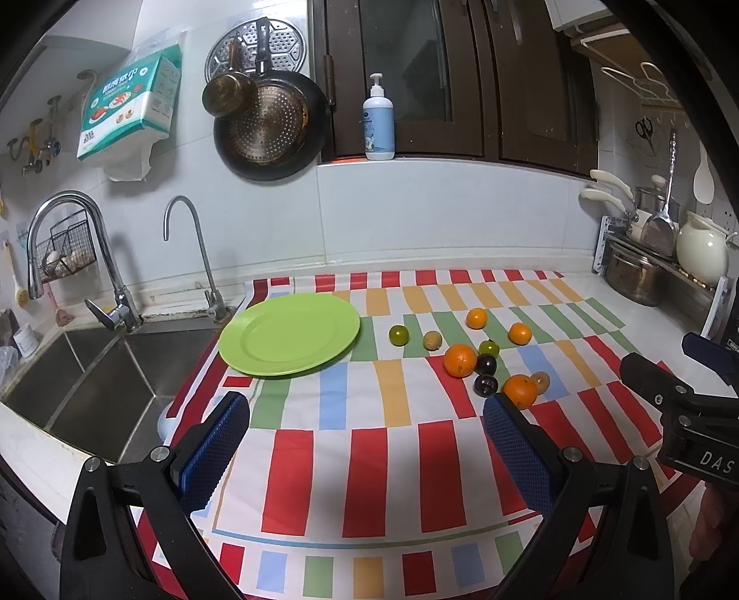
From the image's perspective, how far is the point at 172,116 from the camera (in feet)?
1.255

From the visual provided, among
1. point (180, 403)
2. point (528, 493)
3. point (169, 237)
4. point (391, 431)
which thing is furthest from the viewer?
point (169, 237)

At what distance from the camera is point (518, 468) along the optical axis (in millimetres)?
72

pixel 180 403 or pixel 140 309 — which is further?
pixel 140 309

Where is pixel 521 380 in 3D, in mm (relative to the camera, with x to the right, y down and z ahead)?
(168, 72, 270)

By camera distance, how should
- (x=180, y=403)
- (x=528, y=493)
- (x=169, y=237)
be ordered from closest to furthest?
1. (x=528, y=493)
2. (x=180, y=403)
3. (x=169, y=237)

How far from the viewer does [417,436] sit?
0.261 metres

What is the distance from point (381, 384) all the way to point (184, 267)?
54.1 centimetres

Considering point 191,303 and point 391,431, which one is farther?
point 191,303

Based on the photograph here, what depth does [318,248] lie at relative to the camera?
1.869ft

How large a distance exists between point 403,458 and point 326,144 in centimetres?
57.9

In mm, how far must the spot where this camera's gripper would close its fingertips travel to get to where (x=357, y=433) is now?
164

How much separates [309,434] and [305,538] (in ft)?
0.373

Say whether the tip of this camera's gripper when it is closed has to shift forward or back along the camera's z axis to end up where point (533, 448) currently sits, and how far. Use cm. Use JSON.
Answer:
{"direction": "back", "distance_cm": 6.3}

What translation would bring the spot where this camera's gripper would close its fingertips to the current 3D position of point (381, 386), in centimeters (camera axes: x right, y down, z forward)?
(1.8, 5.2, 19.7)

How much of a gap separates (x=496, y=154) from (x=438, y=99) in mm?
185

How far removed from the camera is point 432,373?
340mm

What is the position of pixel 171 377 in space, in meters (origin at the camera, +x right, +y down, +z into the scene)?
(-0.468, 0.154, 0.551)

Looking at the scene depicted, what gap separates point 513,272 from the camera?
1.907ft

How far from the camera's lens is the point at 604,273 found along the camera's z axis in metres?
0.572

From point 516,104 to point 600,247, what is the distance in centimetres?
42.6

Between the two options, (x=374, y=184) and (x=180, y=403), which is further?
(x=374, y=184)

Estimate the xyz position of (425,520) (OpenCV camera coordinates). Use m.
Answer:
(0.048, 0.169, 0.182)

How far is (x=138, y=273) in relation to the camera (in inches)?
21.90

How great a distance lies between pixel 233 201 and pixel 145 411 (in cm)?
56.0

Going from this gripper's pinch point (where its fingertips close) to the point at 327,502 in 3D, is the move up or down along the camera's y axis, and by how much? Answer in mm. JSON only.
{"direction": "down", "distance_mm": 127}

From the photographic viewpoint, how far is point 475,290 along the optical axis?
1.755 ft
